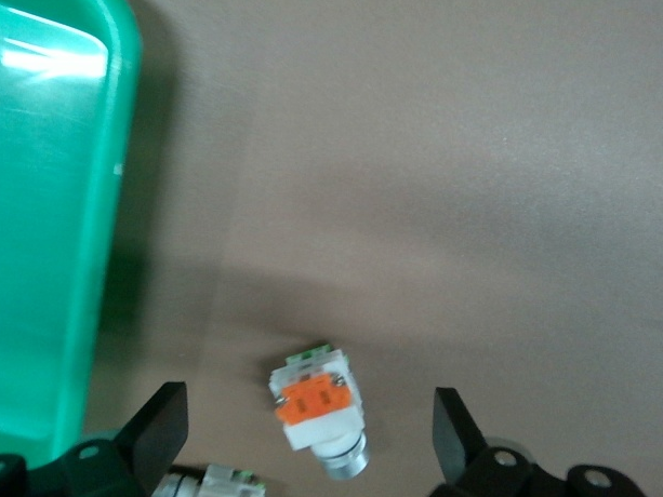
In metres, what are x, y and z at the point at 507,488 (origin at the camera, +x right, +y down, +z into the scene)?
(0.040, 0.054, 0.092)

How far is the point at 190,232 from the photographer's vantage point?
0.651 ft

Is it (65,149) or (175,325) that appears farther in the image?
(175,325)

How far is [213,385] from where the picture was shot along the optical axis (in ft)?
0.72

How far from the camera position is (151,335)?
21.2cm

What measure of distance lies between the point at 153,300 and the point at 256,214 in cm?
6.8

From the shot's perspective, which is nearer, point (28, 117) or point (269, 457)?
point (28, 117)

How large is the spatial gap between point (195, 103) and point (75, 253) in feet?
0.30

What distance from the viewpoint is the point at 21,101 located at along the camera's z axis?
18.2 centimetres

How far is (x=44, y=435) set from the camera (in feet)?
0.74

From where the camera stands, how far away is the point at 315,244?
20.1 centimetres

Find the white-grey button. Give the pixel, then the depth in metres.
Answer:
[317, 405], 0.192 metres

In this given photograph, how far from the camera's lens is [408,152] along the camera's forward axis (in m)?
0.19

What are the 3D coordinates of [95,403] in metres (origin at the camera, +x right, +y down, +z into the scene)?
(-0.125, 0.083, 0.222)

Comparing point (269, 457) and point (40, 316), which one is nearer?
point (40, 316)

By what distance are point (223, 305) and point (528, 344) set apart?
15.8 centimetres

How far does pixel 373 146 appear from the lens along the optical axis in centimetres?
18.9

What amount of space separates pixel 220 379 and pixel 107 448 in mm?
115
